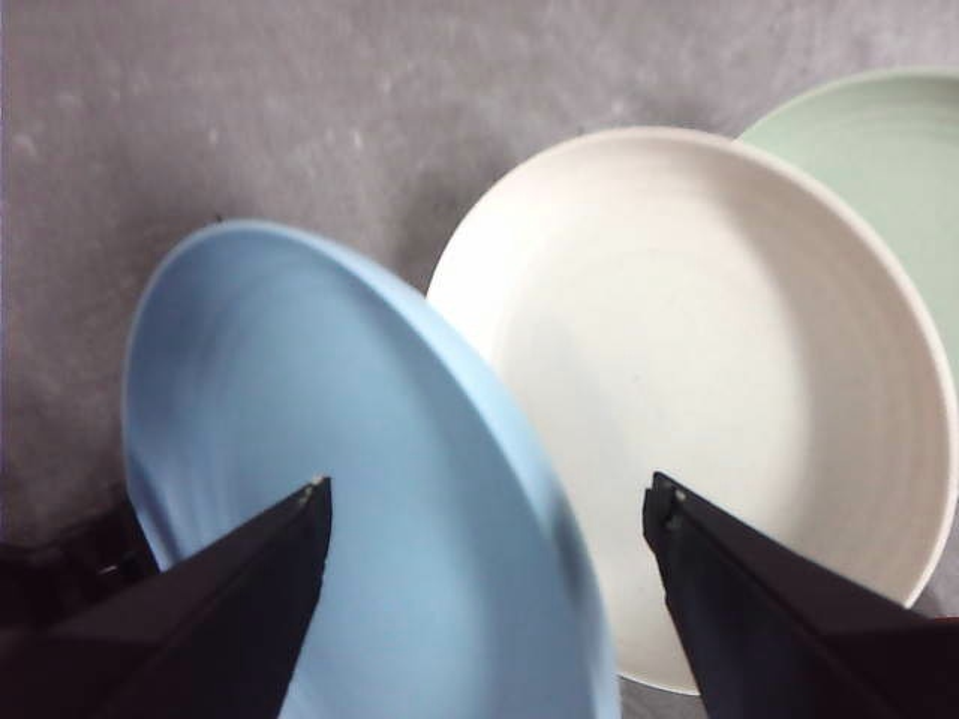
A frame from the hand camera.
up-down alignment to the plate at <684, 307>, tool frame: Up by 4 millimetres
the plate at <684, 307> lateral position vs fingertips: Right by 69 millimetres
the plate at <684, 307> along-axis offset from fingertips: 119 millimetres
